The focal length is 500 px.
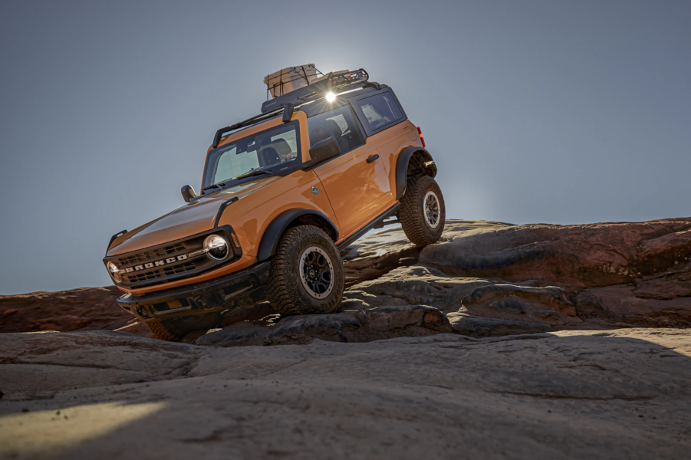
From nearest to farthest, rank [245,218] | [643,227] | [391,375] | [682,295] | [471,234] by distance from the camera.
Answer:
[391,375], [245,218], [682,295], [643,227], [471,234]

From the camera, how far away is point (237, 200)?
4.42 m

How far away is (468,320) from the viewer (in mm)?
4500

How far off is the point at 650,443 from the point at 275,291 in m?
3.19

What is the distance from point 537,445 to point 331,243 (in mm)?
3521

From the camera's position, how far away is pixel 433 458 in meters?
1.38

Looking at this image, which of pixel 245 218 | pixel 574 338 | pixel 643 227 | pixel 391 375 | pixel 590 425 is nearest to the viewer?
pixel 590 425

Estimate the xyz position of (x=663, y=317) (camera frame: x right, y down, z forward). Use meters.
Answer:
(3.22, 0.88, 5.07)

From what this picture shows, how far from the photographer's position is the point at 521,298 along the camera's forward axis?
518 centimetres

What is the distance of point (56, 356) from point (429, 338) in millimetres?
2602

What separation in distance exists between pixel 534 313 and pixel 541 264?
1.57m

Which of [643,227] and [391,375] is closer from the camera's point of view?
[391,375]

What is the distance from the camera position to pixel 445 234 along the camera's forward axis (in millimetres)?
8594

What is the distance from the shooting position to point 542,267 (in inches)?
249

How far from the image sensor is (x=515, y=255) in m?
6.56

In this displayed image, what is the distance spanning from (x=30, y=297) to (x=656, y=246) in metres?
9.09

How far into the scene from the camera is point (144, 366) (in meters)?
3.24

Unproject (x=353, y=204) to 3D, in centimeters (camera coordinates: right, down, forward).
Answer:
(9, -29, 565)

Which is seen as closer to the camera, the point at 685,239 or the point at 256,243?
the point at 256,243

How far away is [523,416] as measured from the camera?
1.89 metres

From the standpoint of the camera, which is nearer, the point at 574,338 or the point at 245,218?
the point at 574,338

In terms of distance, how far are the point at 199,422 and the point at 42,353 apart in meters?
2.62

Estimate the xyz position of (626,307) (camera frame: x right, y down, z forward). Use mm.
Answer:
(2945, 806, 5246)
